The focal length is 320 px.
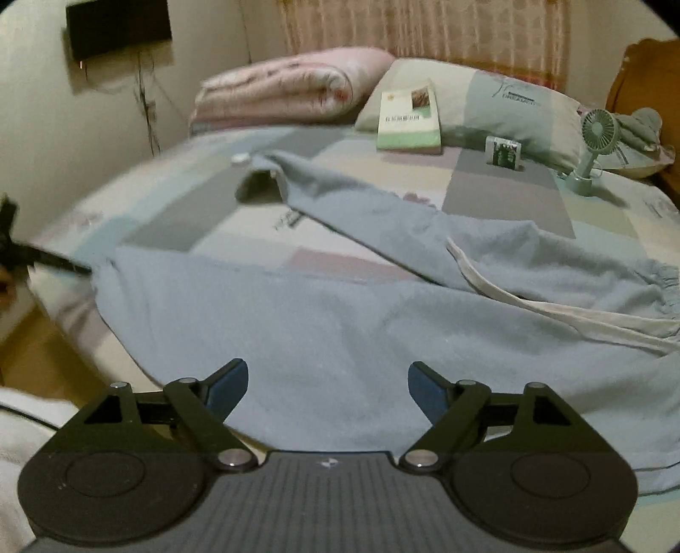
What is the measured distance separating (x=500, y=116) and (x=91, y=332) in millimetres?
968

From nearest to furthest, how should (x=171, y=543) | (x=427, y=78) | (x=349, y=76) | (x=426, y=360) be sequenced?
(x=171, y=543) → (x=426, y=360) → (x=427, y=78) → (x=349, y=76)

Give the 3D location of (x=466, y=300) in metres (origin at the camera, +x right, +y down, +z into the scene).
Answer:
(0.129, 0.007, 0.282)

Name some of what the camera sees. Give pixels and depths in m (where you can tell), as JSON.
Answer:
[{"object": "grey-blue sweatpants", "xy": [340, 323], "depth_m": 0.322}, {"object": "small fan", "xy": [595, 149]}, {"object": "book", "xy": [409, 117], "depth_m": 0.727}, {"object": "bed", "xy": [179, 226], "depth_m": 0.550}, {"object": "pink quilt", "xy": [281, 89], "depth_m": 0.980}]

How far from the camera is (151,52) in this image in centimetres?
132.1

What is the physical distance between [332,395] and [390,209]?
308 millimetres

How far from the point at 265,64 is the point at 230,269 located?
1078 millimetres

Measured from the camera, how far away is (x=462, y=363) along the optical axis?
260 millimetres

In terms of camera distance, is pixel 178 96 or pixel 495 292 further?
pixel 178 96

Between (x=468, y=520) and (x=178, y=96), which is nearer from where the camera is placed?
(x=468, y=520)

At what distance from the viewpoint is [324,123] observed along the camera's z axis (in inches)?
40.69

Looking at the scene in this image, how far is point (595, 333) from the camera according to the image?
239mm

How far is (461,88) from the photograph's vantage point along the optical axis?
2.233ft

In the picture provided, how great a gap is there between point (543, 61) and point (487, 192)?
210.9cm

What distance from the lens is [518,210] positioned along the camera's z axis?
467mm

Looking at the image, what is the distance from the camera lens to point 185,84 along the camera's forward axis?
5.506 feet

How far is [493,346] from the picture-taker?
26.3cm

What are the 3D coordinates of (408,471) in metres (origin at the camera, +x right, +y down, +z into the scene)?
(0.015, 0.035, 0.054)
